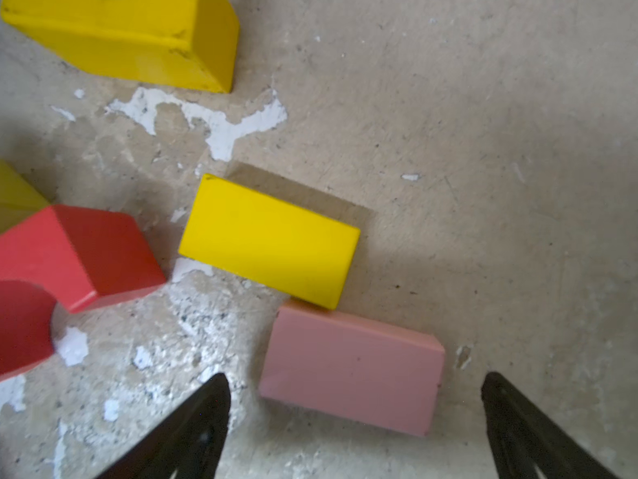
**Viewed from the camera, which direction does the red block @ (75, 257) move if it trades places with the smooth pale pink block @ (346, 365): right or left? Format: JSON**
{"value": "right"}

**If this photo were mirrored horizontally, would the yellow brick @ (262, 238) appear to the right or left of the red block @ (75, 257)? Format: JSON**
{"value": "left"}

